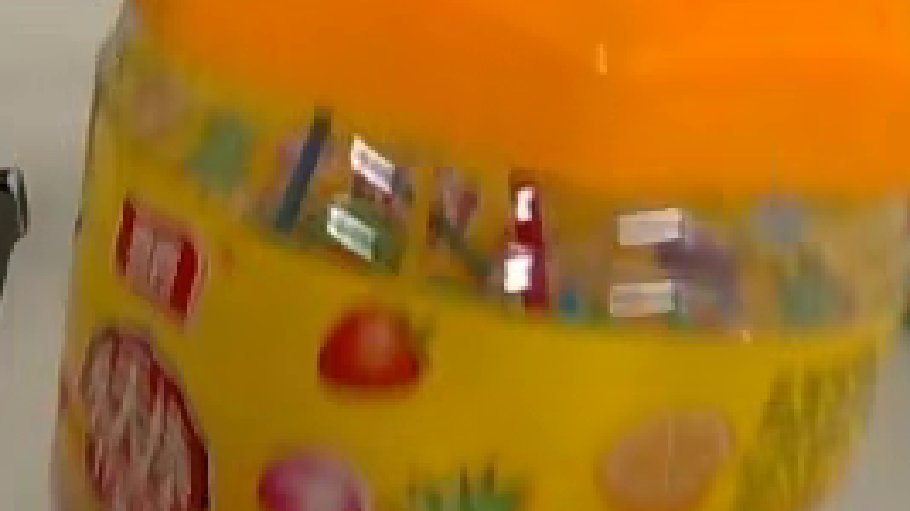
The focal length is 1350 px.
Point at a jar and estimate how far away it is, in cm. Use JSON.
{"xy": [519, 315], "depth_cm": 16.5}
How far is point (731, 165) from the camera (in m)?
0.165
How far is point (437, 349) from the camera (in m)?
0.167
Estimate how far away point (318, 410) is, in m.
0.173
